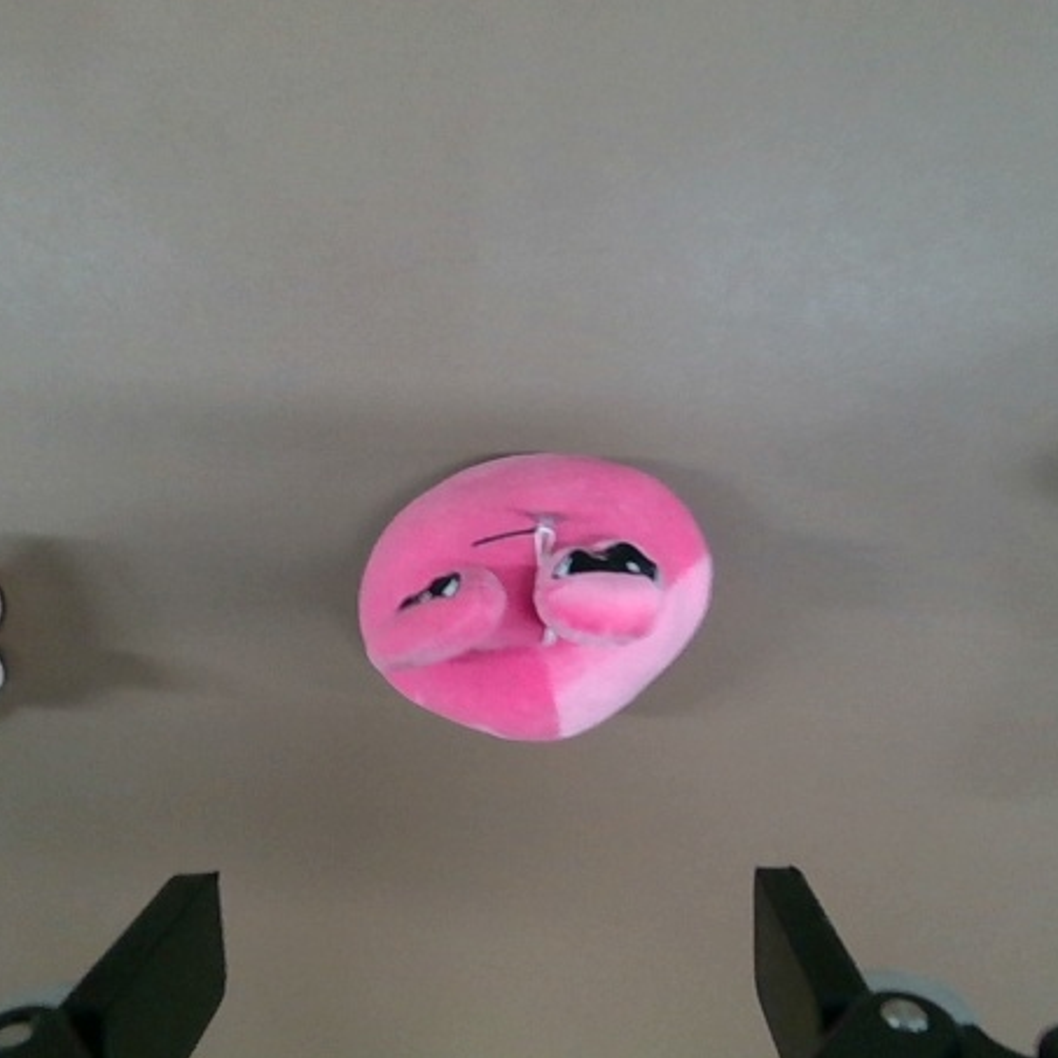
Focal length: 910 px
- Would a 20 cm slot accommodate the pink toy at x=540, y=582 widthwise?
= yes
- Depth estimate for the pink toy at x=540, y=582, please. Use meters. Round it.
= 0.38
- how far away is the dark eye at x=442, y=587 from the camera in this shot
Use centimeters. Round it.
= 40
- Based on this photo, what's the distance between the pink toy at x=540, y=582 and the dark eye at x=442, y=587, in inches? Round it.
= 2
